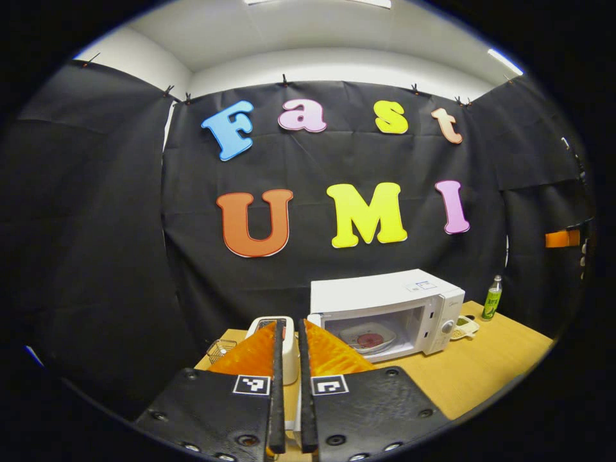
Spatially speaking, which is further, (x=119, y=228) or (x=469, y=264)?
(x=469, y=264)

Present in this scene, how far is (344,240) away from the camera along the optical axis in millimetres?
815

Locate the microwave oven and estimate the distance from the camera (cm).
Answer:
[384,312], 40.8 cm

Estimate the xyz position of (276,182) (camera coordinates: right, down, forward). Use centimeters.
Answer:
(-12.7, -22.4, 80.7)

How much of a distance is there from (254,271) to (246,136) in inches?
26.31

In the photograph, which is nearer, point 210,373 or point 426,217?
point 210,373

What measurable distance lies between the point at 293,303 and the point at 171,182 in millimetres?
779

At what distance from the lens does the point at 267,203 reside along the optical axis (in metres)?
0.799

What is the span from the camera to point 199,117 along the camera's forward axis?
774 mm

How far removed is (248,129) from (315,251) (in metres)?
0.685

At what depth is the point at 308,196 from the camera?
814mm

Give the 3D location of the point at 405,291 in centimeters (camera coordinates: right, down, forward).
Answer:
(25.2, 17.5, 46.5)

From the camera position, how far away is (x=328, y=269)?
79.8cm

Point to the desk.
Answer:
(484,369)

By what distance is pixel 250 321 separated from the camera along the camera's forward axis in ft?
2.469

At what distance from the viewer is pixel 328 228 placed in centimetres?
81.3

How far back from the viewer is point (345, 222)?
819 millimetres

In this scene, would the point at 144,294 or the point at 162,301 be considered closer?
the point at 144,294

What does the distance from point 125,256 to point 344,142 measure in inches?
40.35
